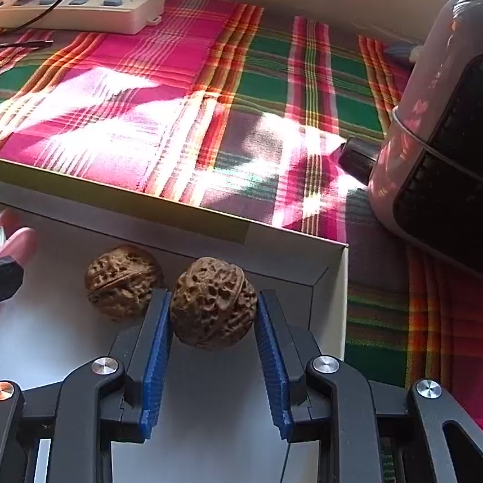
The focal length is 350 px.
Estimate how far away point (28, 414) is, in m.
0.063
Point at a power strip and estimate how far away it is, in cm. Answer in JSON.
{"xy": [123, 9], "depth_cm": 26.6}
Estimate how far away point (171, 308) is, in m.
0.112
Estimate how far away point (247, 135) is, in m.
0.205
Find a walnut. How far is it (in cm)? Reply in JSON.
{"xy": [214, 301], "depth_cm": 10.5}
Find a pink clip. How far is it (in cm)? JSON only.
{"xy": [20, 245], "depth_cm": 12.7}
